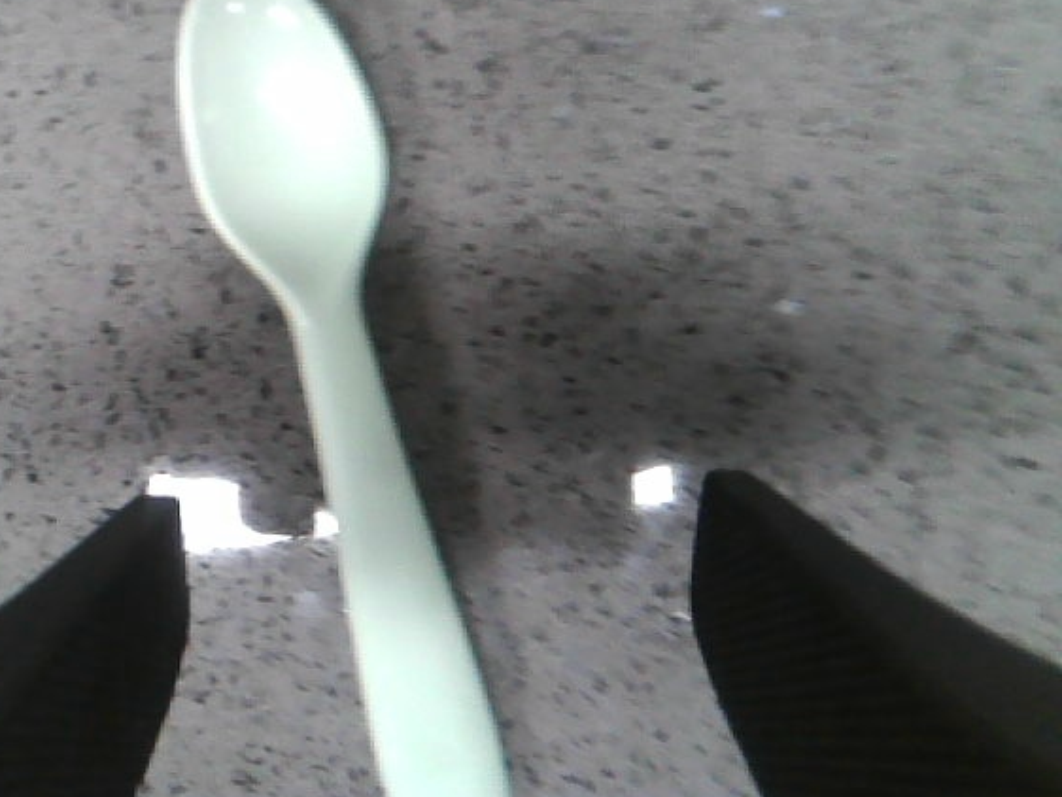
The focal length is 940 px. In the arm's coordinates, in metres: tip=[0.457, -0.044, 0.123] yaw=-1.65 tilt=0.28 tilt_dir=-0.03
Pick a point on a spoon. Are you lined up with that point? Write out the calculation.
Spoon: at (290, 144)
Spot straight below the gripper: (434, 432)
Gap right in the picture ≈ -0.027 m
Gap up in the picture ≈ 0.053 m
Picture right, in the arm's axes = (cos(yaw), sin(yaw)) = (cos(-1.65), sin(-1.65)) = (-0.079, -0.997)
Picture up, in the arm's axes = (-sin(yaw), cos(yaw)) = (0.997, -0.079)
Move = gap right × picture right + gap up × picture up = -0.027 × (-0.079, -0.997) + 0.053 × (0.997, -0.079) = (0.055, 0.023) m
New position = tip + move = (0.457, -0.044) + (0.055, 0.023) = (0.512, -0.021) m
Length of the move = √(0.055² + 0.023²) = 0.060 m
Lined up (within 0.02 m)? 0.060 ≥ 0.02, so no
